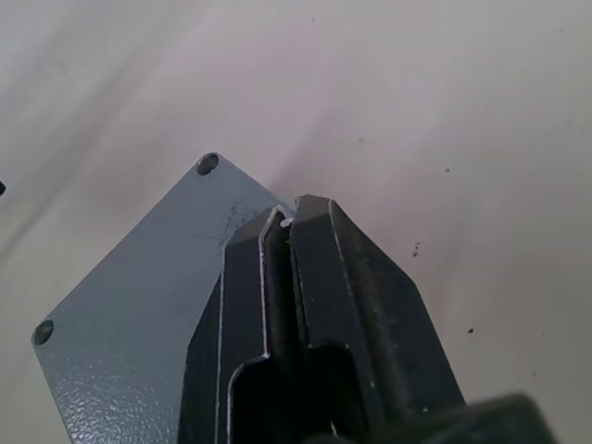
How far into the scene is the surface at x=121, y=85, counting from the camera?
Around 30 cm.
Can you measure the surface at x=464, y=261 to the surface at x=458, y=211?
Straight line: 2 cm.
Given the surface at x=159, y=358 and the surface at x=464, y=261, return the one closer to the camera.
The surface at x=159, y=358.
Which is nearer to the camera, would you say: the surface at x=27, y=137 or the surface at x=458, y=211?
The surface at x=458, y=211 is the nearer one.
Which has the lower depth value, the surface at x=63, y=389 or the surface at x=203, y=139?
The surface at x=63, y=389, I think.
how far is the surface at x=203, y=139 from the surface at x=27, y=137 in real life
approx 15 cm
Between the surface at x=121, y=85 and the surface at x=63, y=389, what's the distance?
Around 22 cm.
